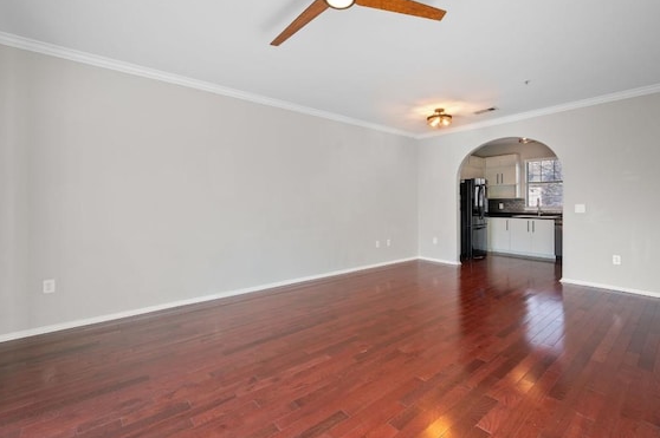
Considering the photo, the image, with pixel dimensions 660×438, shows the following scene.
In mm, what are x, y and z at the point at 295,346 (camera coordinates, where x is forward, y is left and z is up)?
(2740, 289, -1089)

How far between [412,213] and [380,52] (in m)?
4.08

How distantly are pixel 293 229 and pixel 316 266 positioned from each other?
732 mm

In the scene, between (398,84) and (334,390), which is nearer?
(334,390)

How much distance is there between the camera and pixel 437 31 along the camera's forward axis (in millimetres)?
2551

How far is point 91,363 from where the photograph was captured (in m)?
2.56

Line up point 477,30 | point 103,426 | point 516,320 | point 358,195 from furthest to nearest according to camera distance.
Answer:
point 358,195, point 516,320, point 477,30, point 103,426

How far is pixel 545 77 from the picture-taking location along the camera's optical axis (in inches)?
134

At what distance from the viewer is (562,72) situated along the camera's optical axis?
3276mm

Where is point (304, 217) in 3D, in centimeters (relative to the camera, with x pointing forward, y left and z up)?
(482, 37, 3)

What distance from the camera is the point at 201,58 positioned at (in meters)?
3.19

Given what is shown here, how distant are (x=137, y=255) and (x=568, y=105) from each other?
19.7 feet

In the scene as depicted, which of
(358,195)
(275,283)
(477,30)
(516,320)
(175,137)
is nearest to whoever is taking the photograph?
(477,30)

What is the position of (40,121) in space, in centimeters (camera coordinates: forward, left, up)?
(303, 268, 92)

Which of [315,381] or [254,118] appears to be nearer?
[315,381]

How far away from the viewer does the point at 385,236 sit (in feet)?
19.8

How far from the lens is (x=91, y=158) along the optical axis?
3.25m

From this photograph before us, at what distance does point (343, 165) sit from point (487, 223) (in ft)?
13.9

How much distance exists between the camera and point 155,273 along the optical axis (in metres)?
3.62

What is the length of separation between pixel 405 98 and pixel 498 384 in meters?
3.55

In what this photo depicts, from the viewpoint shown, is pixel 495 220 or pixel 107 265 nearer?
pixel 107 265

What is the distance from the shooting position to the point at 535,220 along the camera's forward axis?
6405 mm

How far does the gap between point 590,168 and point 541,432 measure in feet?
13.7
